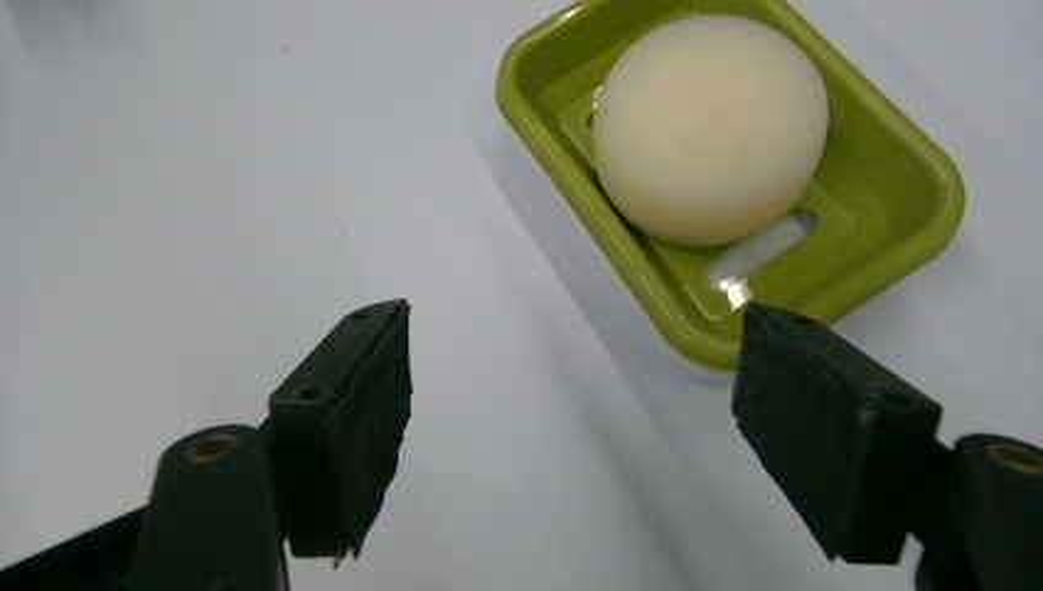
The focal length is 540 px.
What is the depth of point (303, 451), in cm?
6.5
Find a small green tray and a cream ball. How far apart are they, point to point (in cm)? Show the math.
Small green tray: at (881, 200), depth ≈ 16.3 cm
Cream ball: at (712, 112), depth ≈ 14.9 cm
Difference in the image plane ≈ 6.1 cm
Depth difference = 16.3 - 14.9 = 1.4 cm
Total distance = sqrt(difference in the image plane^2 + depth difference^2) = sqrt(6.1^2 + 1.4^2) = 6.3 cm
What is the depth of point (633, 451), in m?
0.169
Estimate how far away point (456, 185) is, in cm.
20.5
